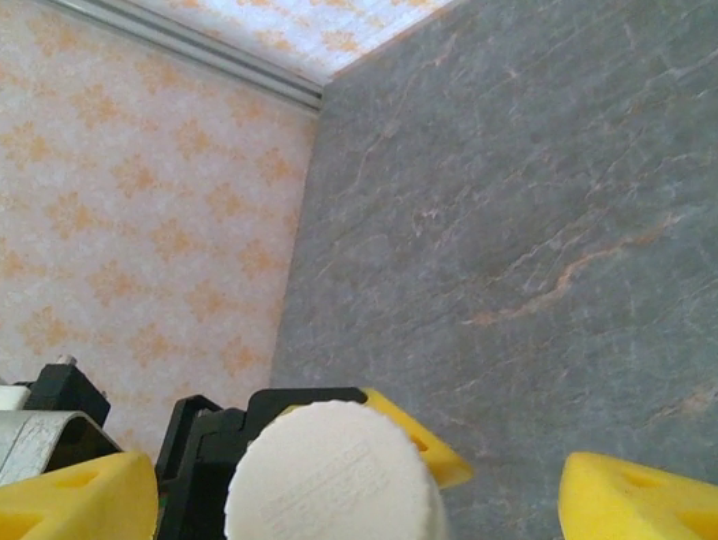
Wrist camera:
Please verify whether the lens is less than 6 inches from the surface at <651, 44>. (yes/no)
No
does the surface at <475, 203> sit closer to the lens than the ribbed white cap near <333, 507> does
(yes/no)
No
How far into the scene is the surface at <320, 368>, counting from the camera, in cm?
62.2 centimetres
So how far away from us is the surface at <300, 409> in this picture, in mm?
113 millimetres
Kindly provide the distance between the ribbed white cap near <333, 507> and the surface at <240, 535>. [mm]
18 millimetres
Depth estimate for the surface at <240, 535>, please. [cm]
9.7 centimetres
